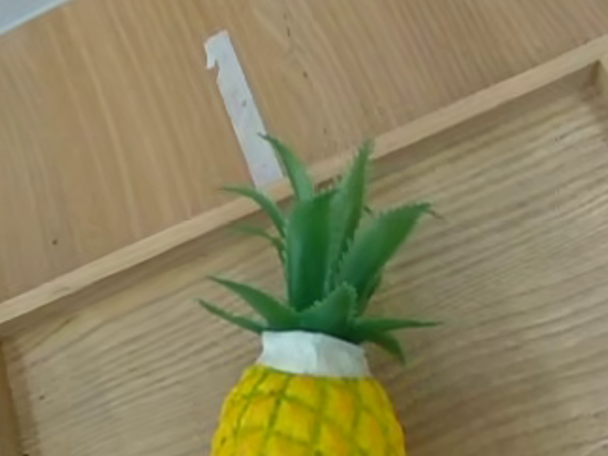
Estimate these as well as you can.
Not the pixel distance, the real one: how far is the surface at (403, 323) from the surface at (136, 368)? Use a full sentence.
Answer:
From the surface at (403, 323) to the surface at (136, 368) it is 4.5 in.
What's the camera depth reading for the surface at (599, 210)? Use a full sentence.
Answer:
The estimated depth of the surface at (599, 210) from the camera is 9.7 in.
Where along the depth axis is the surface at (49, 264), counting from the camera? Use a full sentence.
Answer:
The distance from the camera to the surface at (49, 264) is 12.1 in.
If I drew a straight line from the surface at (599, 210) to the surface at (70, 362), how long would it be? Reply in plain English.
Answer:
Straight-line distance, the surface at (599, 210) to the surface at (70, 362): 7.9 in.
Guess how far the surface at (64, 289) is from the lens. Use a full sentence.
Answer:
Seen from the camera, the surface at (64, 289) lies at a depth of 10.7 in.
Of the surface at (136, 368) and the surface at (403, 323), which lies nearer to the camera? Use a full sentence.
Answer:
Looking at the surface at (136, 368) and the surface at (403, 323), the camera sits closer to the surface at (403, 323).
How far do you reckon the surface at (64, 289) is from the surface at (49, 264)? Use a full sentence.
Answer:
The distance separating the surface at (64, 289) and the surface at (49, 264) is roughly 1.5 in.
